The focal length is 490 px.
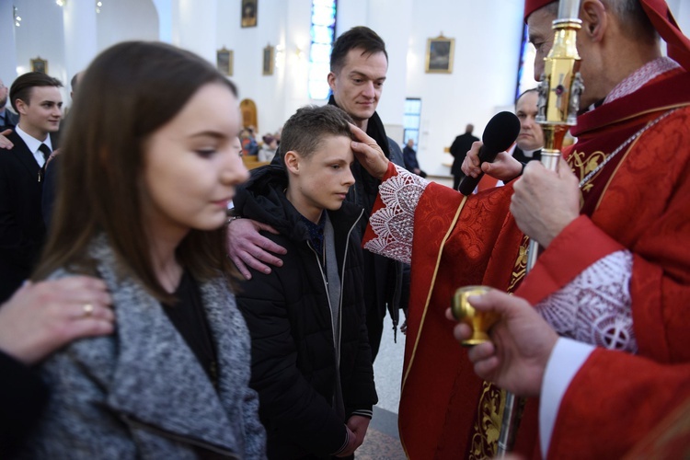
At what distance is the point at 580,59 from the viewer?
1092 mm

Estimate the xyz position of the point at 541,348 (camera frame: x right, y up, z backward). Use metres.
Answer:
(0.39, -0.23, -0.97)

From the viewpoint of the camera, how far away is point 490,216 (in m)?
1.68

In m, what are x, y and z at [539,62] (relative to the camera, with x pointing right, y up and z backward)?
(0.54, 0.46, -1.36)

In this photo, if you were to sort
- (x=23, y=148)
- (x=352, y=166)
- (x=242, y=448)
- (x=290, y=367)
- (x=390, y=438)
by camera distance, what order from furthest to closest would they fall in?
1. (x=23, y=148)
2. (x=390, y=438)
3. (x=352, y=166)
4. (x=290, y=367)
5. (x=242, y=448)

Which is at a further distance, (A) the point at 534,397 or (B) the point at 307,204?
(B) the point at 307,204

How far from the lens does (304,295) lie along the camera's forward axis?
163 centimetres

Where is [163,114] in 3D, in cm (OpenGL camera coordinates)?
(-30, 19, -81)

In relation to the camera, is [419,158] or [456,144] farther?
[419,158]

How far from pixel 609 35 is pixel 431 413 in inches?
50.5

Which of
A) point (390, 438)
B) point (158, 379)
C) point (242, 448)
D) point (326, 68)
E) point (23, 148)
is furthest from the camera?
point (326, 68)

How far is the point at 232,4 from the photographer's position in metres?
16.8

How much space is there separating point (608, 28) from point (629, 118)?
0.23 m

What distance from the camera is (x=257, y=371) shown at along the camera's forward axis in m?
1.48

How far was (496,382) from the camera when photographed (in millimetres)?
1045

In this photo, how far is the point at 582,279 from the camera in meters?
1.02

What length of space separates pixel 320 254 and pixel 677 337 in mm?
1068

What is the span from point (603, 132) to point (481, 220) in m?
0.48

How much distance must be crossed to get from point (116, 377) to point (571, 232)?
0.90 meters

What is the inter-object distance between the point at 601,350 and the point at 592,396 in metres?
0.09

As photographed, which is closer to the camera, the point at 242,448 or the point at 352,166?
the point at 242,448

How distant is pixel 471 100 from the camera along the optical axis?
16.1 metres

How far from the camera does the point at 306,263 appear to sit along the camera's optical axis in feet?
5.36
